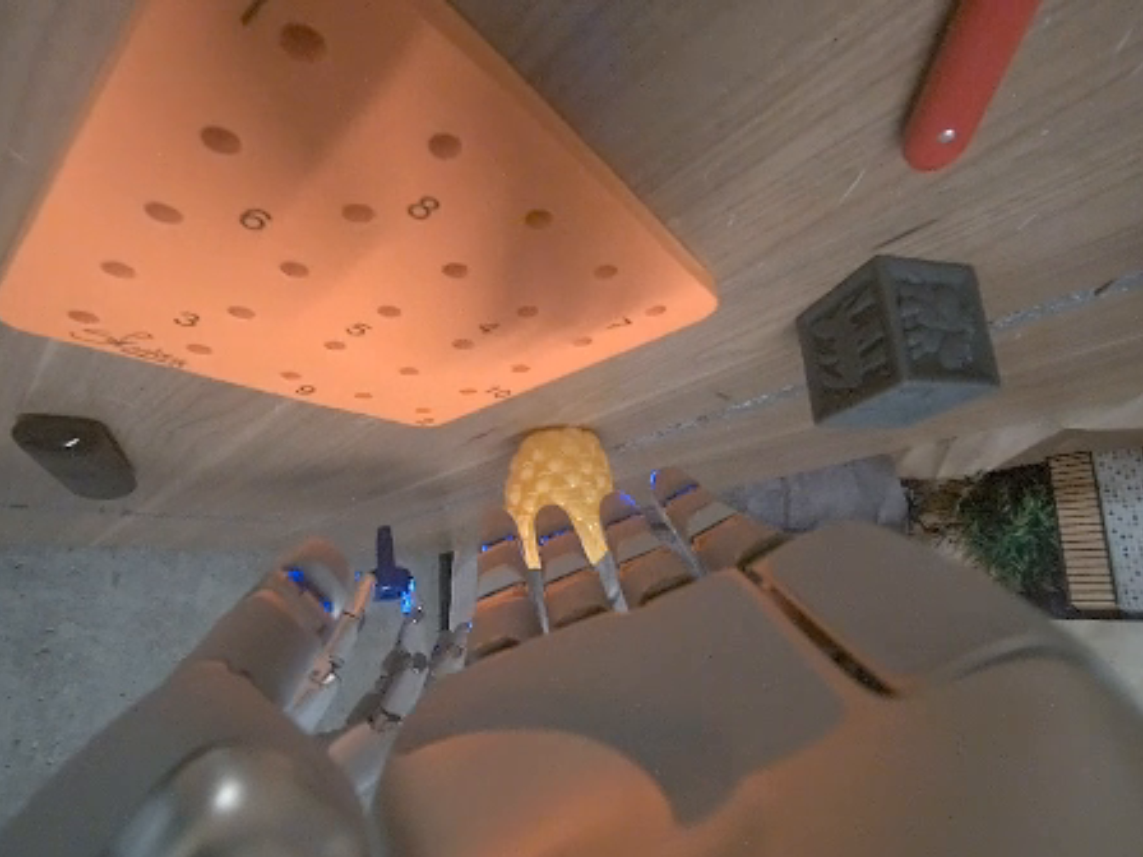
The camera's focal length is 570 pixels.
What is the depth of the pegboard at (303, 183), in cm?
17.7
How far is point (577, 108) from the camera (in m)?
0.159
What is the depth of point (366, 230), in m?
0.186
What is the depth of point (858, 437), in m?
0.503
